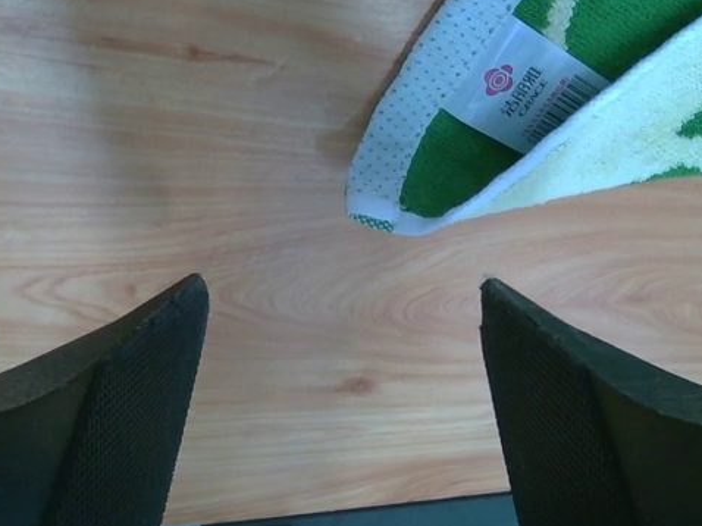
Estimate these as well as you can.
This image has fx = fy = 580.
Seen from the wrist camera, the barcode label at [576, 90] is offset from the fingertips by 6.7 cm right.
To center on the white label at [527, 85], the arm must translate right.
The lateral move that lines the hand up with the towel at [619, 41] is 7.7 cm right.
